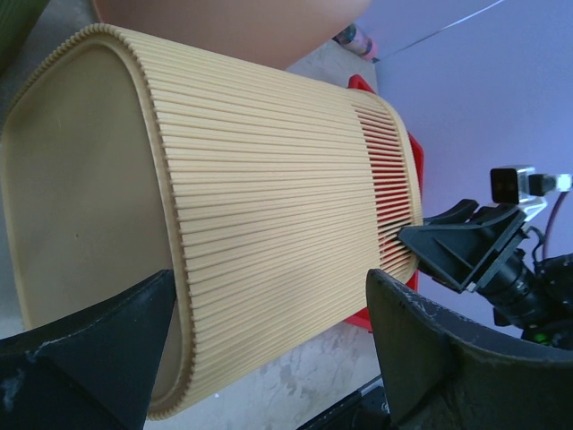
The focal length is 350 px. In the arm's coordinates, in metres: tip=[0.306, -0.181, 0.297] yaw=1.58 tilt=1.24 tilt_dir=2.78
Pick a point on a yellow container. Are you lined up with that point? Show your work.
Yellow container: pixel (156, 154)
Spot straight below the gripper: (221, 280)
Error right in the image: about -0.039 m
Error up in the image: about 0.054 m
Image right, in the arm's axes = (cos(yaw), sin(yaw)) = (cos(1.58), sin(1.58)) = (-0.009, 1.000)
Image up, in the arm's axes = (-sin(yaw), cos(yaw)) = (-1.000, -0.009)
Move = error right * image right + error up * image up = -0.039 * (-0.009, 1.000) + 0.054 * (-1.000, -0.009) = (-0.054, -0.039) m
Target = tip + move = (0.306, -0.181) + (-0.054, -0.039) = (0.252, -0.220) m
Length of the move = sqrt((-0.054)^2 + (-0.039)^2) = 0.067 m
Lined up (within 0.02 m)? 0.067 >= 0.02, so no
